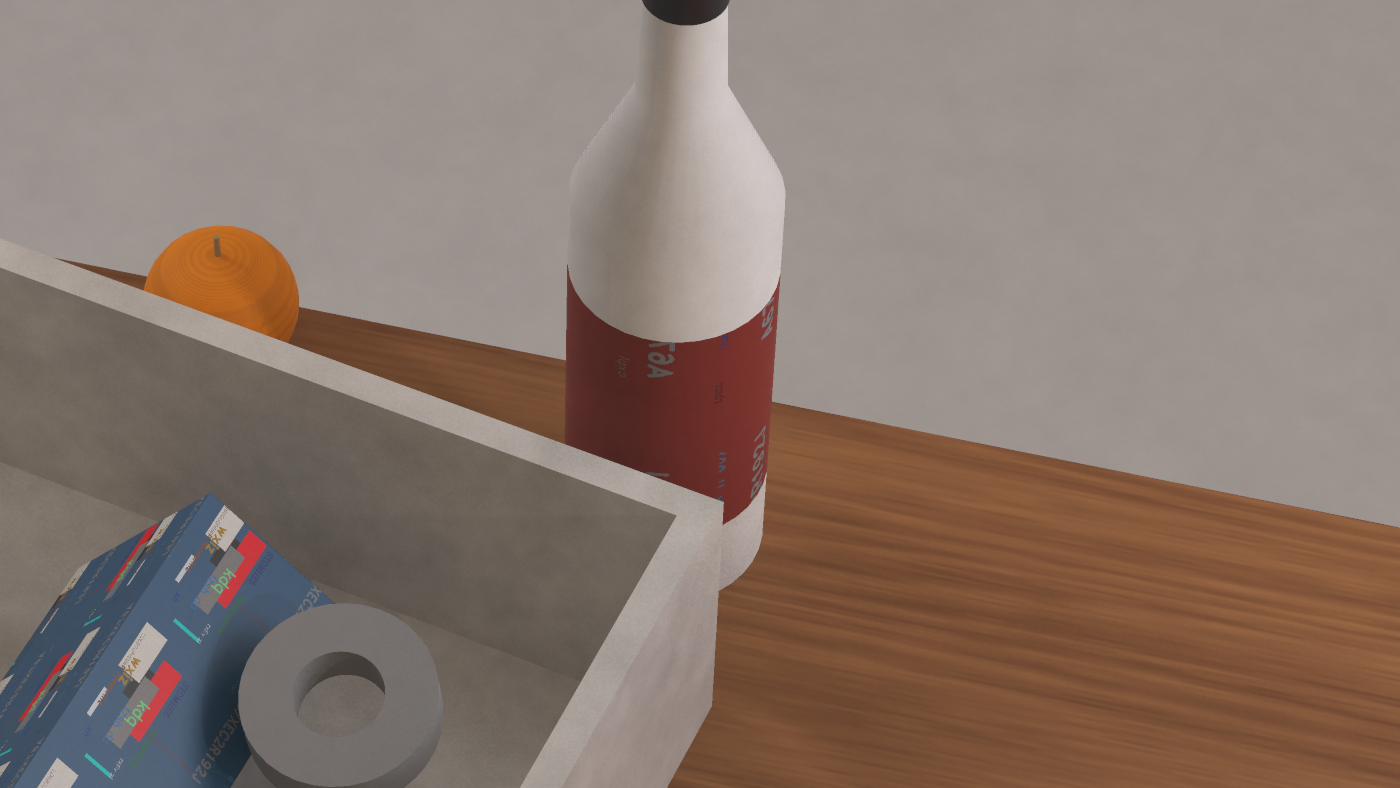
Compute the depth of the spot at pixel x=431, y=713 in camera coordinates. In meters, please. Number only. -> 1.54
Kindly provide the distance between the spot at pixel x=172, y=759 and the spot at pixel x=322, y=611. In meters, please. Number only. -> 0.07
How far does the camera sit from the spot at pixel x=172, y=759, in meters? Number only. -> 1.54
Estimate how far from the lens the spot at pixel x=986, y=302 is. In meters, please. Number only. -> 3.06
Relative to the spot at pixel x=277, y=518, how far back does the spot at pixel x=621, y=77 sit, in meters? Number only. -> 1.50
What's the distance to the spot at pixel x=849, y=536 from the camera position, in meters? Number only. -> 1.73
